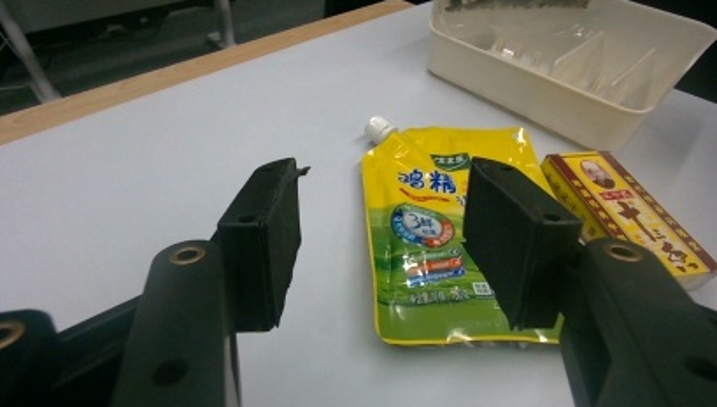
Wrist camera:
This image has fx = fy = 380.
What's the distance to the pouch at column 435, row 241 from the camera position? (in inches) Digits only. 9.3
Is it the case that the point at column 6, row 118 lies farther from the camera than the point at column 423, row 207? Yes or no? yes
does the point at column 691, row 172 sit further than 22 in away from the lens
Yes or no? no
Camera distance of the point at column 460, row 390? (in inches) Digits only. 7.7
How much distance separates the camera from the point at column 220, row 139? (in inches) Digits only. 12.6
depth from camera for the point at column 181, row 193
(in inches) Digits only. 10.7
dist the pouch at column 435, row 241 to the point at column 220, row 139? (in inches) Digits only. 7.8
